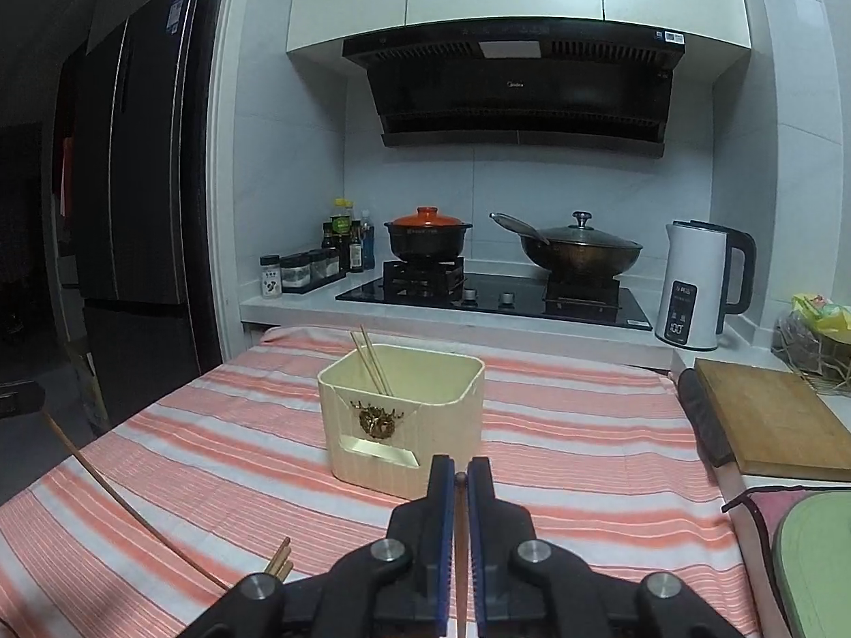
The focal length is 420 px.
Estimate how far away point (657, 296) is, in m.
1.14
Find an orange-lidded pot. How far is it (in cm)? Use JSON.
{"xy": [428, 235], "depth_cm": 107.0}
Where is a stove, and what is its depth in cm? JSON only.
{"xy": [486, 293], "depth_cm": 109.9}
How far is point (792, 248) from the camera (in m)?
0.68
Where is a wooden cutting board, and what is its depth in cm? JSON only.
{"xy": [779, 423], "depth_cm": 42.1}
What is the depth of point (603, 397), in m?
0.67
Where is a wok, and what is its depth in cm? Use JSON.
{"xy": [578, 252], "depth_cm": 92.0}
